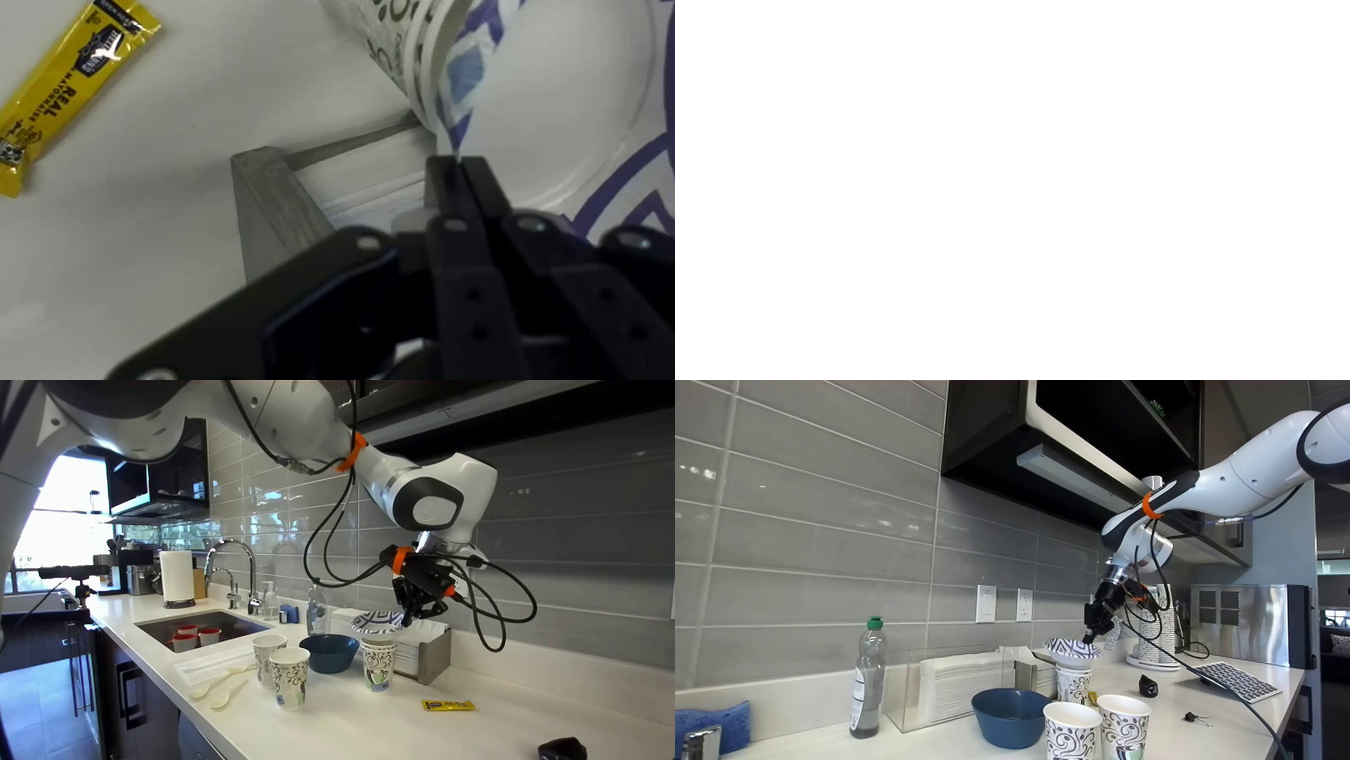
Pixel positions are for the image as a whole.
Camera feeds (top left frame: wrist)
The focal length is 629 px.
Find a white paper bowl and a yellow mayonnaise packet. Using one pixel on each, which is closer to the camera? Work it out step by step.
White paper bowl: at (583, 56), depth ≈ 23.3 cm
Yellow mayonnaise packet: at (59, 89), depth ≈ 27.8 cm
Comparison: 23.3 < 27.8
Closer to the camera: white paper bowl
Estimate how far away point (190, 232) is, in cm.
35.0
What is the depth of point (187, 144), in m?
0.32
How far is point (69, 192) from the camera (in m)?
0.31
